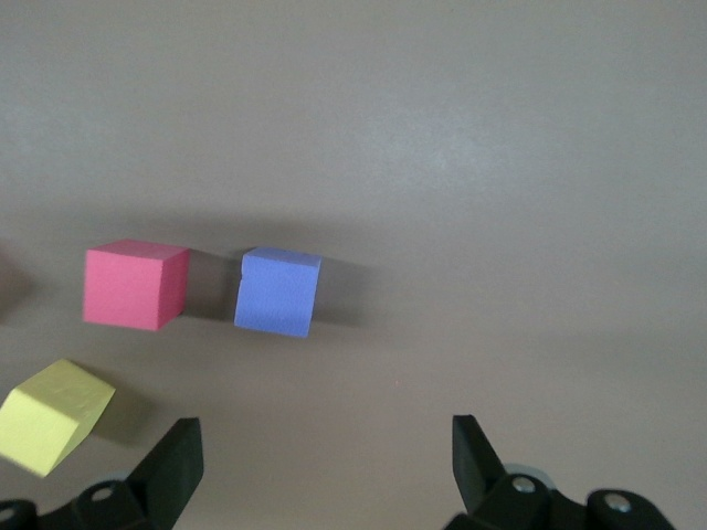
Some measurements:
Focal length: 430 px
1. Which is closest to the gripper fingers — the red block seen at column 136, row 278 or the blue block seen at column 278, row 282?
the blue block
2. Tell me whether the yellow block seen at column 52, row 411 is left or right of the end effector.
left
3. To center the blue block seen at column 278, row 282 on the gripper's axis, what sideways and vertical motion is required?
4.8 centimeters left and 2.7 centimeters up
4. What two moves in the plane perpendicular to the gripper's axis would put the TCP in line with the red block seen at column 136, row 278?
15.8 centimeters left and 3.1 centimeters up
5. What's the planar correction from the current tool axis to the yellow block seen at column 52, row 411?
23.8 centimeters left and 8.1 centimeters down
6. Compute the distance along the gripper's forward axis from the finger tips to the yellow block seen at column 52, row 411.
about 17.9 centimeters
